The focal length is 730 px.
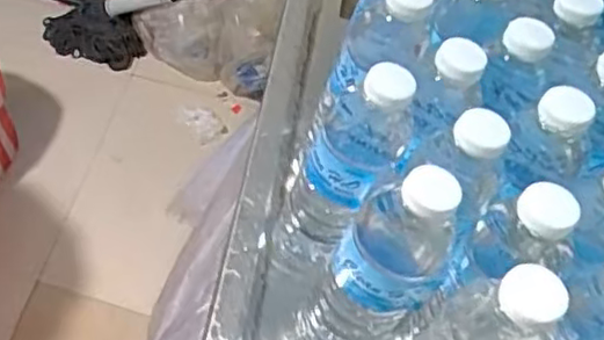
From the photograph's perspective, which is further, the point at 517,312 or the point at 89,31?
the point at 89,31

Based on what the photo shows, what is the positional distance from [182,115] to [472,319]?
1.411 metres

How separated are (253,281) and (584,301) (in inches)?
9.56

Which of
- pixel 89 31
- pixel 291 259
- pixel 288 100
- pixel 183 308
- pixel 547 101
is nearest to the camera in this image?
pixel 547 101

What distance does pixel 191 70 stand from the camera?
6.156 ft

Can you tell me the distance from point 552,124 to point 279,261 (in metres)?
0.236

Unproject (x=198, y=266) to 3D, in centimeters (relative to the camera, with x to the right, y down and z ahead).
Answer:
(-14.7, 13.5, 103.7)

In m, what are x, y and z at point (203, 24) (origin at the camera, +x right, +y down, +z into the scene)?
(-0.248, -0.366, 1.818)

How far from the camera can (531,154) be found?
0.550 m

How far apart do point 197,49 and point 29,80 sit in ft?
1.475

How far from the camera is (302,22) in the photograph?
77.8 cm

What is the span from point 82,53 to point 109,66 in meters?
0.078

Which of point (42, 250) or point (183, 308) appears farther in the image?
point (42, 250)

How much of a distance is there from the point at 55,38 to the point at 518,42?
156.7cm

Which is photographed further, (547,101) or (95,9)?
(95,9)

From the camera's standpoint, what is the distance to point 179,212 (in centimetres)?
133.5

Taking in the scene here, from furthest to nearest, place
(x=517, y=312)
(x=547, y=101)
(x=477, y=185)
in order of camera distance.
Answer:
(x=477, y=185)
(x=547, y=101)
(x=517, y=312)

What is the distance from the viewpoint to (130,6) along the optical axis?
6.192ft

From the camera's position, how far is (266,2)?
1.729m

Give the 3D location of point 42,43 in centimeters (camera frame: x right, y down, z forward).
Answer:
(-69.2, -33.6, 186.3)

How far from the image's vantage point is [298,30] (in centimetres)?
76.3

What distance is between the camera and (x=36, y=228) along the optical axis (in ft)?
5.008

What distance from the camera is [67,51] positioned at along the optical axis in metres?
1.874
